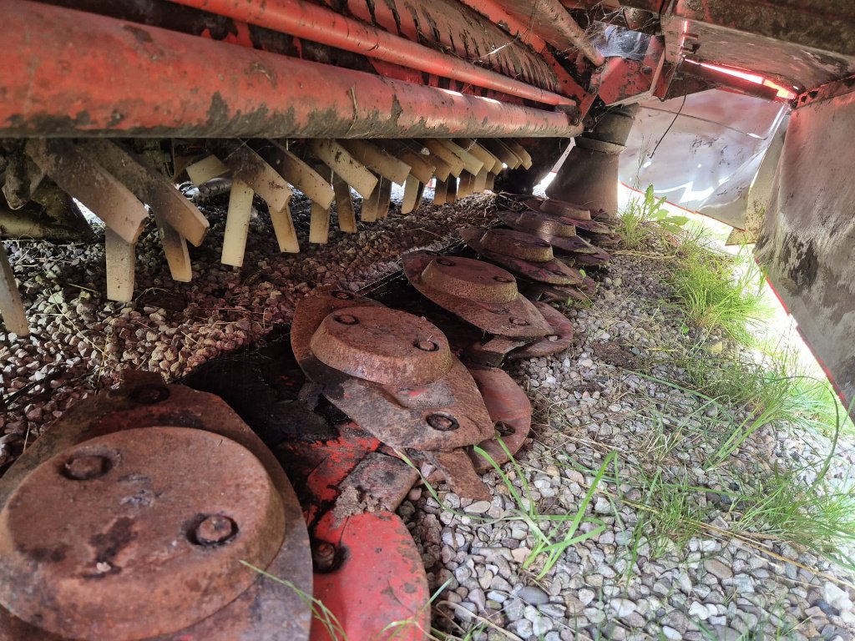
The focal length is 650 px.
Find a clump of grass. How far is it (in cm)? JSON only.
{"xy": [718, 290], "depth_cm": 172.5}
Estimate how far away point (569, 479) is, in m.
0.938
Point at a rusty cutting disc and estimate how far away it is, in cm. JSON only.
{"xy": [393, 401], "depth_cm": 88.0}
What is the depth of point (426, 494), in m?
0.860
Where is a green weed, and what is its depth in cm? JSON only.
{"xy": [646, 220], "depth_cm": 271.8}
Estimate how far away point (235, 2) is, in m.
0.721
